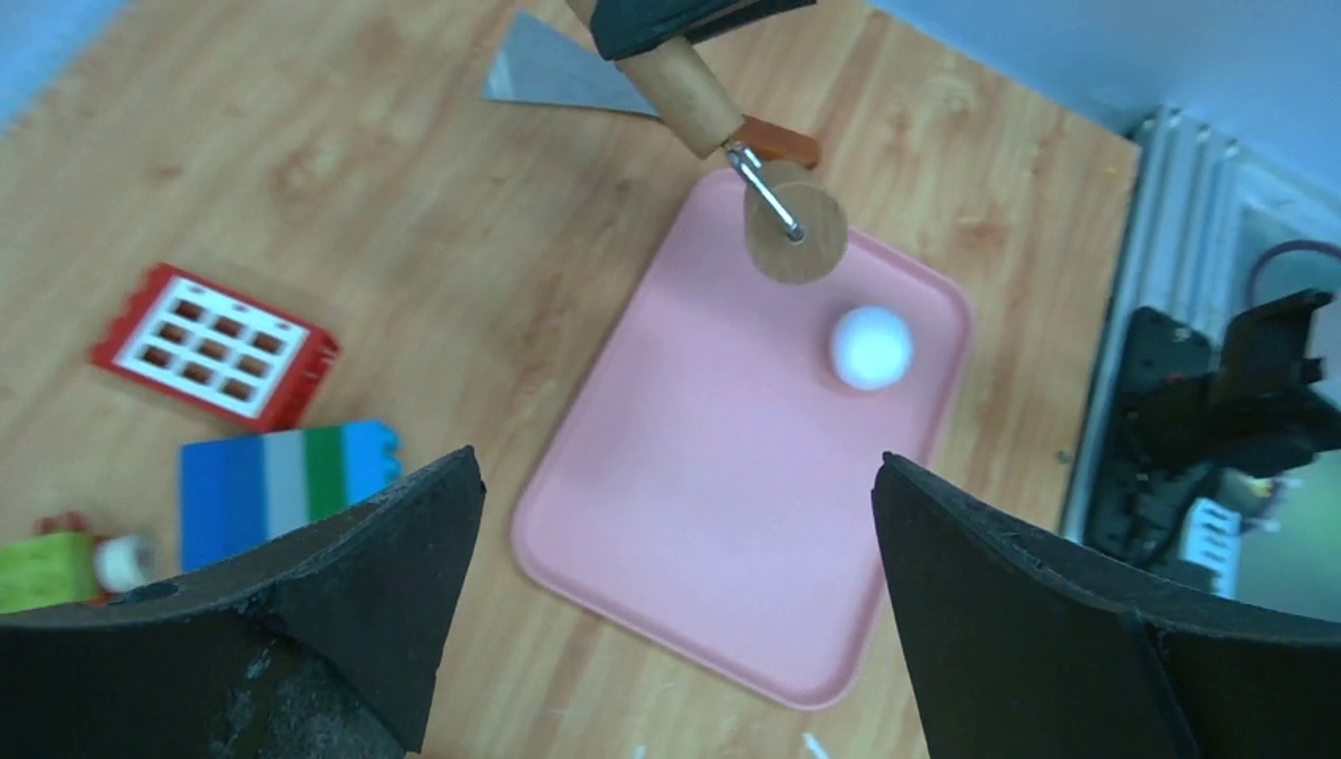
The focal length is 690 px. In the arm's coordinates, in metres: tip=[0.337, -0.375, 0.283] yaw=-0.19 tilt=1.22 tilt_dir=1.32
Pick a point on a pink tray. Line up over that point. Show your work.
Pink tray: pixel (691, 522)
Spot straight below the gripper: (601, 560)
Gap right in the image ≈ 0.054 m
Gap up in the image ≈ 0.023 m
Image right, in the arm's axes = (cos(yaw), sin(yaw)) = (cos(-0.19), sin(-0.19)) = (0.982, -0.189)
Image up, in the arm's axes = (-sin(yaw), cos(yaw)) = (0.189, 0.982)
Move = gap right · image right + gap up · image up = 0.054 · (0.982, -0.189) + 0.023 · (0.189, 0.982) = (0.057, 0.012) m
Target = tip + move = (0.337, -0.375) + (0.057, 0.012) = (0.394, -0.363) m
Distance to move = √(0.057² + 0.012²) = 0.058 m
Lined up already (within 0.02 m)? 0.058 ≥ 0.02, so no
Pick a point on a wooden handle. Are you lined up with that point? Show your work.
Wooden handle: pixel (668, 71)
Spot straight below the gripper: (601, 560)
Gap right in the image ≈ 0.001 m
Gap up in the image ≈ 0.136 m
Image right, in the arm's axes = (cos(yaw), sin(yaw)) = (cos(-0.19), sin(-0.19)) = (0.982, -0.189)
Image up, in the arm's axes = (-sin(yaw), cos(yaw)) = (0.189, 0.982)
Move = gap right · image right + gap up · image up = 0.001 · (0.982, -0.189) + 0.136 · (0.189, 0.982) = (0.027, 0.133) m
Target = tip + move = (0.337, -0.375) + (0.027, 0.133) = (0.364, -0.242) m
Distance to move = √(0.027² + 0.133²) = 0.136 m
Lined up (within 0.02 m)? 0.136 ≥ 0.02, so no
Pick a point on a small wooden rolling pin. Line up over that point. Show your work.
Small wooden rolling pin: pixel (794, 212)
Spot straight below the gripper: (601, 560)
Gap right in the image ≈ 0.048 m
Gap up in the image ≈ 0.099 m
Image right, in the arm's axes = (cos(yaw), sin(yaw)) = (cos(-0.19), sin(-0.19)) = (0.982, -0.189)
Image up, in the arm's axes = (-sin(yaw), cos(yaw)) = (0.189, 0.982)
Move = gap right · image right + gap up · image up = 0.048 · (0.982, -0.189) + 0.099 · (0.189, 0.982) = (0.066, 0.088) m
Target = tip + move = (0.337, -0.375) + (0.066, 0.088) = (0.403, -0.287) m
Distance to move = √(0.066² + 0.088²) = 0.110 m
Lined up already (within 0.02 m)? 0.110 ≥ 0.02, so no
